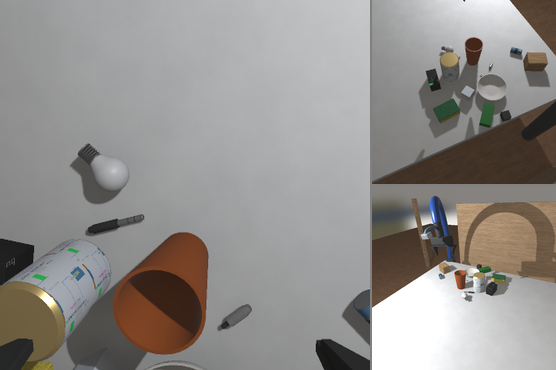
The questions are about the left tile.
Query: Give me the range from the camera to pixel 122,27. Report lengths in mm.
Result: 356
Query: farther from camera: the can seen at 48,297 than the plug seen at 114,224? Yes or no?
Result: No
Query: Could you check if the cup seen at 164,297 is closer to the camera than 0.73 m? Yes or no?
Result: Yes
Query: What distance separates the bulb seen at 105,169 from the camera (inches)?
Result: 13.9
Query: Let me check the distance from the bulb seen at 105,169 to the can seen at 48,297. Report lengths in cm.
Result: 12.3
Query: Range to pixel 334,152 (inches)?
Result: 13.5
